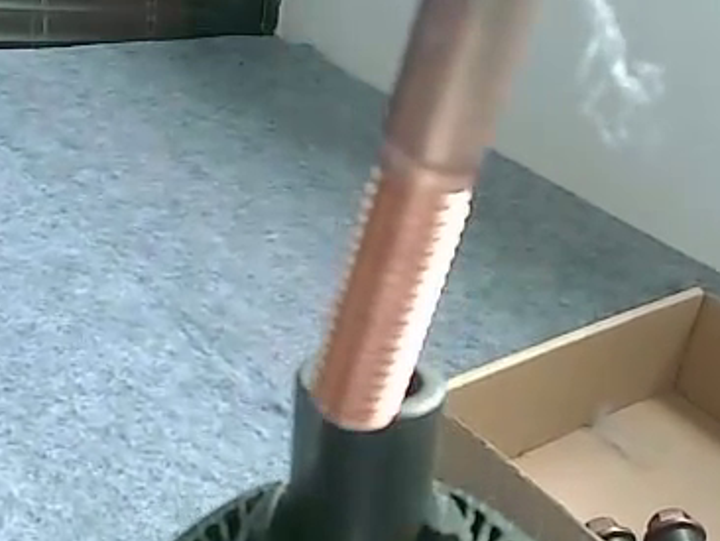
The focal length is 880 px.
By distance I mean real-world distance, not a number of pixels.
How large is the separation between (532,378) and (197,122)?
0.348 m

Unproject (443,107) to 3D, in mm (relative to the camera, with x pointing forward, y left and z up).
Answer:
(85, -8, 15)

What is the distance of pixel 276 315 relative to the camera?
15.68 inches

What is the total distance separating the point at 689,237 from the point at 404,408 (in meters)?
0.458

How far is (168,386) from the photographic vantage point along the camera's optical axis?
0.342 metres

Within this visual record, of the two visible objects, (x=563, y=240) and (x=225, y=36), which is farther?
(x=225, y=36)

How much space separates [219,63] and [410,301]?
2.077ft

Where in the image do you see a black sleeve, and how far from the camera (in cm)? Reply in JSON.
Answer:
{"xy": [353, 477], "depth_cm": 10.1}

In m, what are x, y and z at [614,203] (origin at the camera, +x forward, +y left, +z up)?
(0.551, -0.159, 0.042)

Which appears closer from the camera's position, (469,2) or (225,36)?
(469,2)

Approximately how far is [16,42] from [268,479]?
52.5 cm

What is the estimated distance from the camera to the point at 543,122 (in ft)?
1.908

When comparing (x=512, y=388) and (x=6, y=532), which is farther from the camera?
(x=512, y=388)

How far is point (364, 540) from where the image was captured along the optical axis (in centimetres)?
10.4

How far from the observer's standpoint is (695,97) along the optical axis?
49.7 centimetres

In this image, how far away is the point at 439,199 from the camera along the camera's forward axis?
89 mm

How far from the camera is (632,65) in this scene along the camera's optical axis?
524 millimetres

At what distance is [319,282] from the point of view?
1.407 ft
